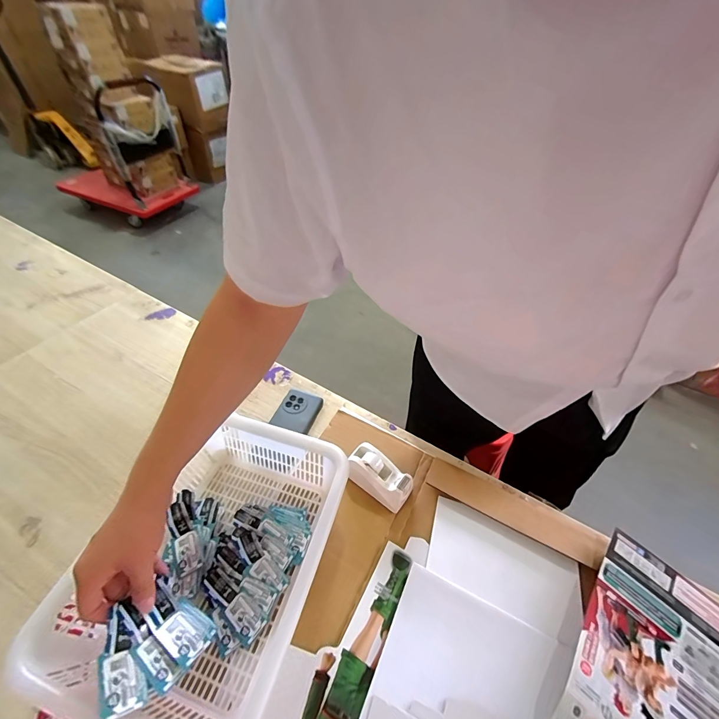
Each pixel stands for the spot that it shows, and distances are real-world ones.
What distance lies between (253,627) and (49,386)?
630mm

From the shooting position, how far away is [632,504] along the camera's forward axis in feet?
5.17

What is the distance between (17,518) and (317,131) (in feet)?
2.33

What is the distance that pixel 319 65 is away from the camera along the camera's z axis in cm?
18.7

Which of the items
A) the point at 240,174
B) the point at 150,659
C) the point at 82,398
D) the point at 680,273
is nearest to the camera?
the point at 680,273

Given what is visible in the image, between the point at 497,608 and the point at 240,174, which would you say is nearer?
the point at 240,174

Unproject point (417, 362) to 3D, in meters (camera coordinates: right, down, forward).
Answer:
(0.122, 0.007, 0.728)

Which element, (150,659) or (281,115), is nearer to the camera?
(281,115)

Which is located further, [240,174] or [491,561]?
[491,561]

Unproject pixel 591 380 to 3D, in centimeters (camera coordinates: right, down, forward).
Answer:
(25.5, 2.3, 37.9)

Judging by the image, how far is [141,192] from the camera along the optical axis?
233.7cm

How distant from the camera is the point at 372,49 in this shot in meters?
0.18

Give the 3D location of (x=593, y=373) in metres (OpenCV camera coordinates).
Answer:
(0.246, 0.015, 0.362)

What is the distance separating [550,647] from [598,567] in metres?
0.13

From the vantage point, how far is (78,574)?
1.199 feet

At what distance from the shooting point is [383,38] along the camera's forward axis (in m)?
0.18

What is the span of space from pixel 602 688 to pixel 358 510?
35.7cm

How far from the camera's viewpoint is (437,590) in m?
0.49

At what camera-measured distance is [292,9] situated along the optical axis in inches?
6.90

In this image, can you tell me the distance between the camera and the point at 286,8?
0.575ft

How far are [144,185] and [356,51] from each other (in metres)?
2.79

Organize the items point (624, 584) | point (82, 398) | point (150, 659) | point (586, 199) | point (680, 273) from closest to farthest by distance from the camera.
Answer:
1. point (586, 199)
2. point (680, 273)
3. point (150, 659)
4. point (624, 584)
5. point (82, 398)

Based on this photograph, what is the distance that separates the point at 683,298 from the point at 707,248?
45 millimetres
